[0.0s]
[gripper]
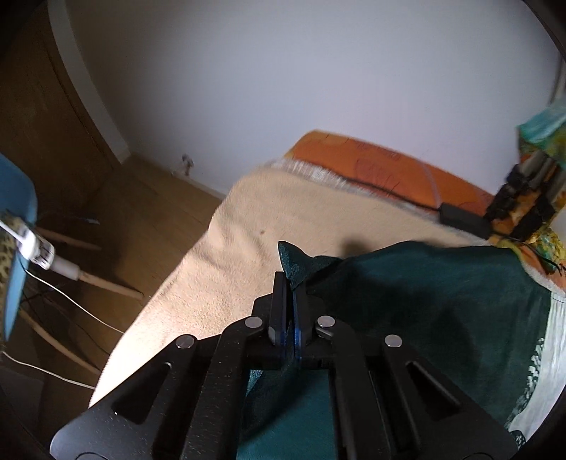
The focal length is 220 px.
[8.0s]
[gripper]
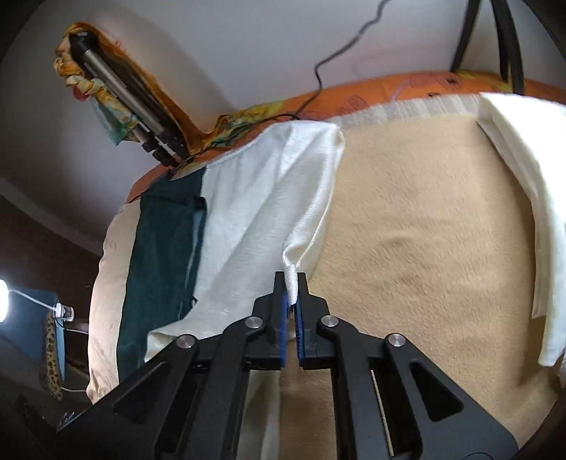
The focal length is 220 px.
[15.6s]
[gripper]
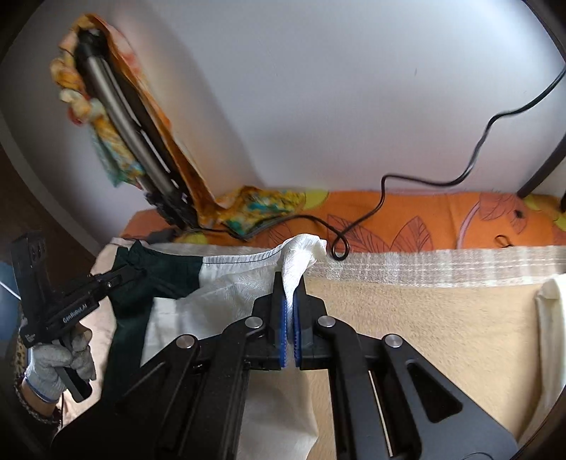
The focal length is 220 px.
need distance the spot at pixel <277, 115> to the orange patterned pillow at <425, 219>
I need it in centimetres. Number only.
16.8
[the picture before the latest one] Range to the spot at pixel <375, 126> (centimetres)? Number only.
17.0
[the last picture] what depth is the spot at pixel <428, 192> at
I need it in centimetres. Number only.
19.2
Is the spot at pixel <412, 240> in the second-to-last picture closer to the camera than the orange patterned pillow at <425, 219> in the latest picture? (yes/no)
yes
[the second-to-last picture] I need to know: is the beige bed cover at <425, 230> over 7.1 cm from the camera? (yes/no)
yes
